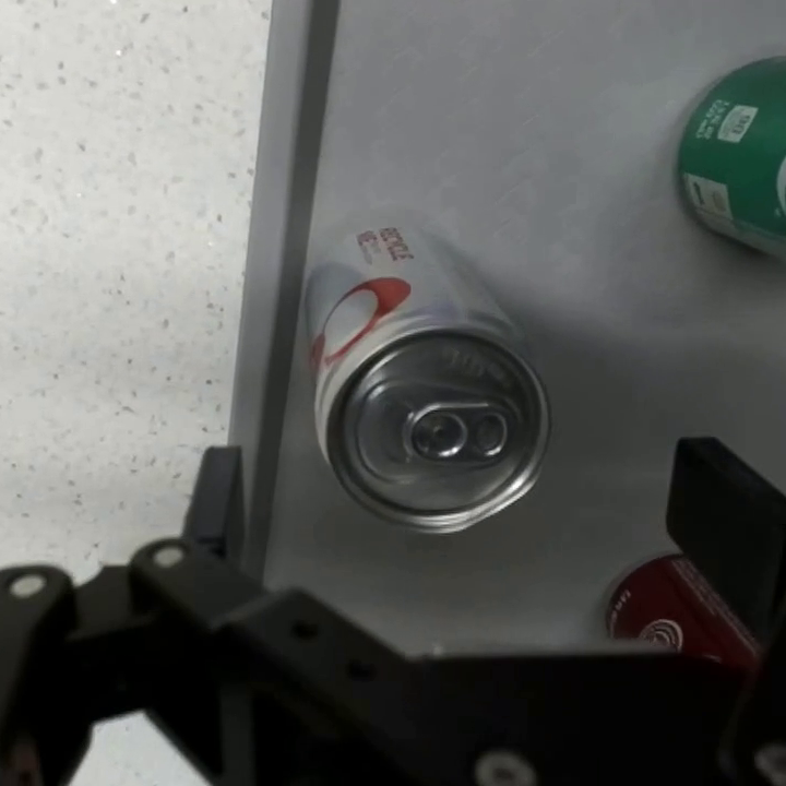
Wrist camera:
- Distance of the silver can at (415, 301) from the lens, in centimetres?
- 18.7 centimetres
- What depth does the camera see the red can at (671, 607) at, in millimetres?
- 305 millimetres
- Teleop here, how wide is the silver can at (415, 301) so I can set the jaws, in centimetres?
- 5.1 centimetres
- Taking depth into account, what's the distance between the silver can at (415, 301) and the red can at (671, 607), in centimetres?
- 19.5 centimetres
